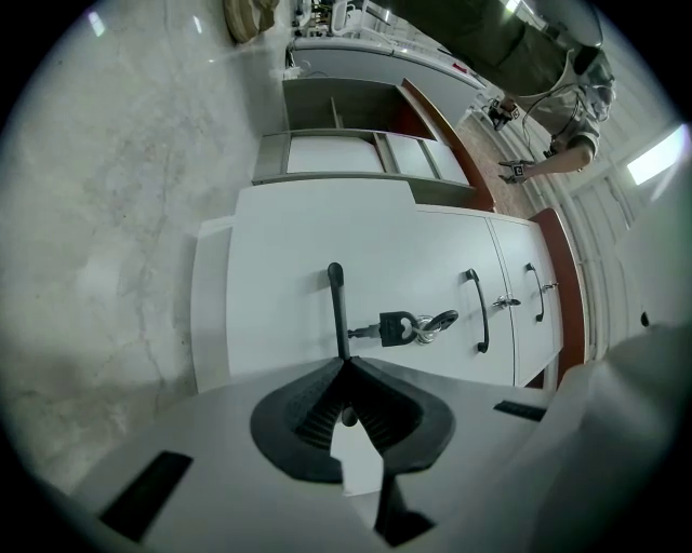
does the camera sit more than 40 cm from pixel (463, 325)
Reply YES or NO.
NO
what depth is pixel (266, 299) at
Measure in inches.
6.7
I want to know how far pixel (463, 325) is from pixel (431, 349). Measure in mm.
57
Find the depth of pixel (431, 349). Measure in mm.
173
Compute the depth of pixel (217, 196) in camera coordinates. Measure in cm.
22.7
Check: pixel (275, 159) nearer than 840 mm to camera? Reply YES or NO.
YES
